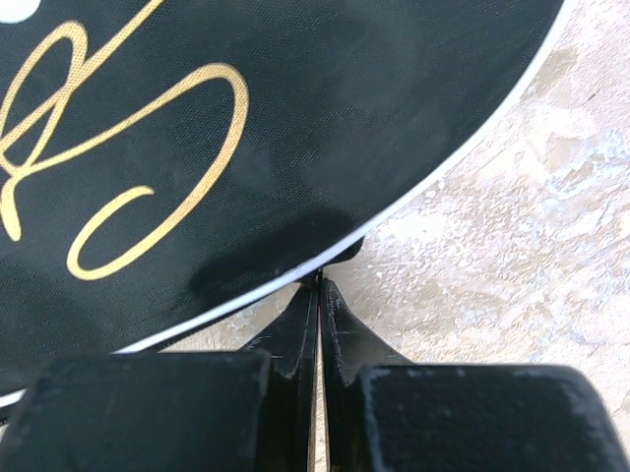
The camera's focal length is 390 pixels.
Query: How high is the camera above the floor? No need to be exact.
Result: Approximately 0.13 m
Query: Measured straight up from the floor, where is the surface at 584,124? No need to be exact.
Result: Approximately 0.00 m
